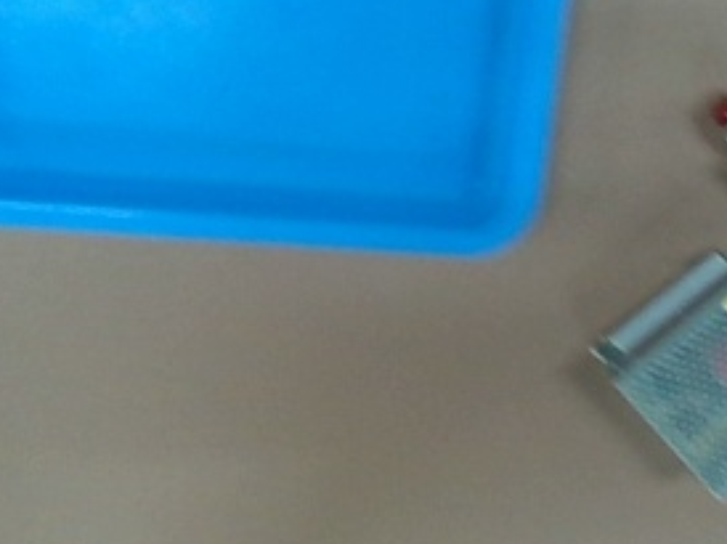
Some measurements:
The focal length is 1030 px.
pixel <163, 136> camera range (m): 0.560
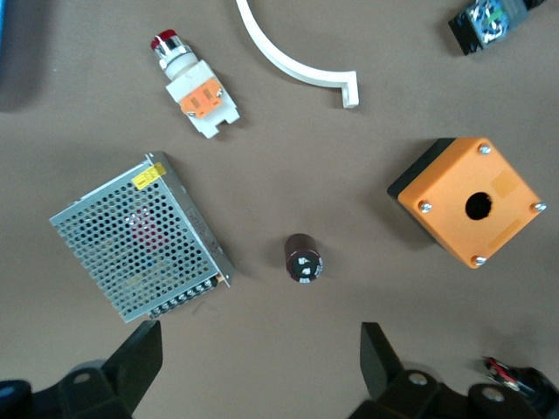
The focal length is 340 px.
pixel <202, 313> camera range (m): 0.335
